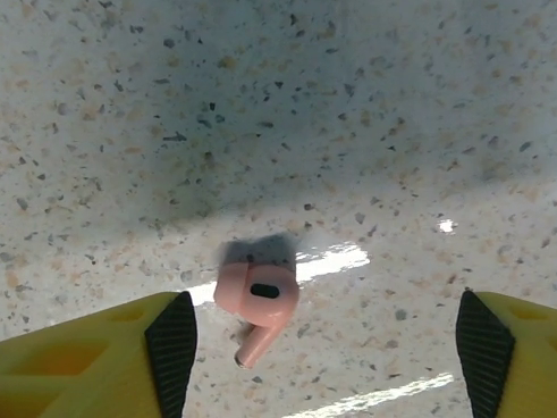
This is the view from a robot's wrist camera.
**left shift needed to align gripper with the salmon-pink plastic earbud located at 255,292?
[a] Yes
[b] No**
a

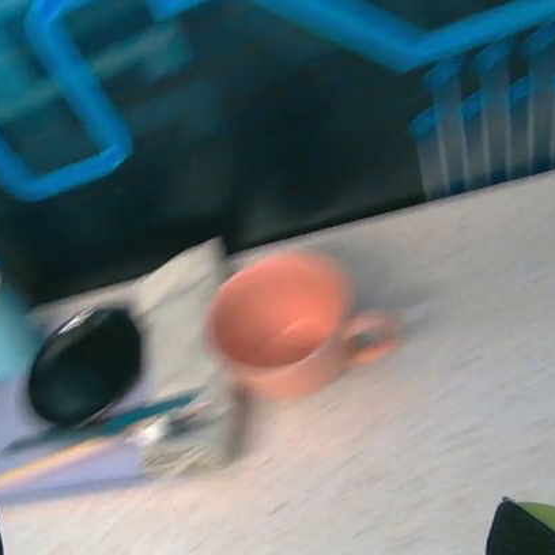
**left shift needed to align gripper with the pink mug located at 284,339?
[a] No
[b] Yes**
a

